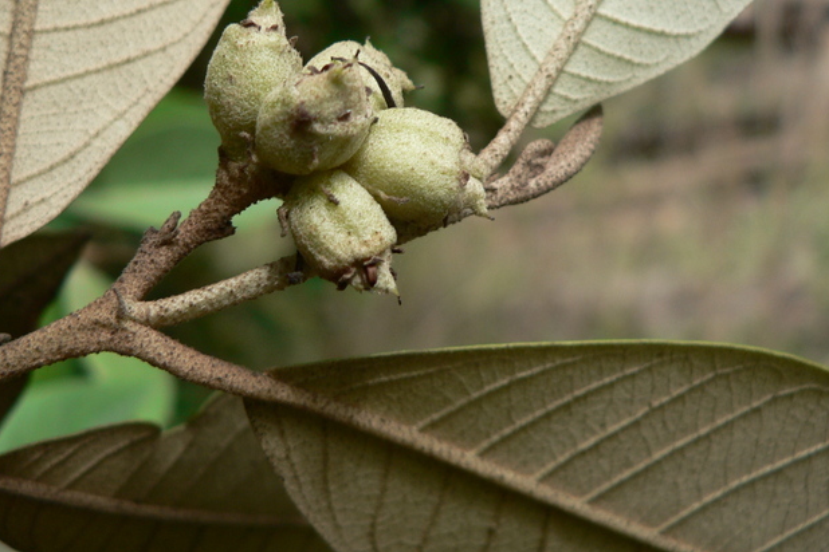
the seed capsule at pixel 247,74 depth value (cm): 8.8
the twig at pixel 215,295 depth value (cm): 8.8
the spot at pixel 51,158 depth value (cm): 9.6
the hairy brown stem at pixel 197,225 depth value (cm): 9.0
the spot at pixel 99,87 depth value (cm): 9.7
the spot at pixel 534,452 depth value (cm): 9.3
